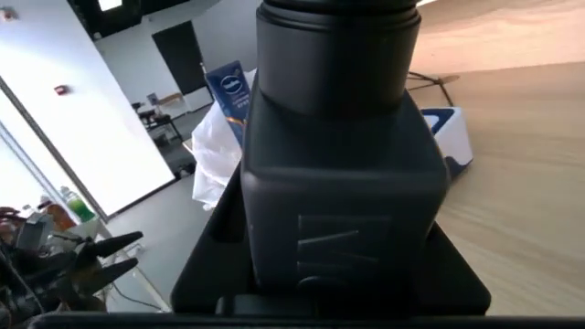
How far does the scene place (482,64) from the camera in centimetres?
51.3

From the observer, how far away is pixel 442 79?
0.563 m

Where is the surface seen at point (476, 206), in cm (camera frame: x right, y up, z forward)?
(15.8, -3.5, 25.0)

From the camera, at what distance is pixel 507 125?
330 millimetres

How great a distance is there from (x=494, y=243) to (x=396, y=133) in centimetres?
20.6

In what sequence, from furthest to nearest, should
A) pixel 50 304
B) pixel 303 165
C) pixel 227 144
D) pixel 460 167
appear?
1. pixel 227 144
2. pixel 50 304
3. pixel 460 167
4. pixel 303 165

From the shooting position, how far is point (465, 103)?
433 mm

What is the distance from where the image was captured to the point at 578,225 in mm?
195

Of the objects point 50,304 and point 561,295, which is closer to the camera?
point 561,295

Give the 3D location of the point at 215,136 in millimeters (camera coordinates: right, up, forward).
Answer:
(-134, 52, 528)

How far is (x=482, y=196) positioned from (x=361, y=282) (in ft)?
0.798

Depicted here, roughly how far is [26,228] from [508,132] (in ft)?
1.887

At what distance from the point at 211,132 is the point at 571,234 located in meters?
0.474

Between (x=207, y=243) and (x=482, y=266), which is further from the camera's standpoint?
(x=482, y=266)

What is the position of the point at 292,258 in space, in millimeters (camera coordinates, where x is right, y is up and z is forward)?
(1, -20, 64)

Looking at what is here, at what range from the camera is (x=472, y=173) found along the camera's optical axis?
0.293 m

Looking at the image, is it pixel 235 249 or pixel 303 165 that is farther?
pixel 235 249

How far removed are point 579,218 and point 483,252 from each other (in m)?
0.065

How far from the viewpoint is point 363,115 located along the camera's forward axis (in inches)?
2.48

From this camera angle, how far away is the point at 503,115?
351 millimetres

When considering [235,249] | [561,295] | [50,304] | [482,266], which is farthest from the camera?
[50,304]

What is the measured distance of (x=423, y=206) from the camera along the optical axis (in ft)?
0.178

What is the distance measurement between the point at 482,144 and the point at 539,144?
54mm
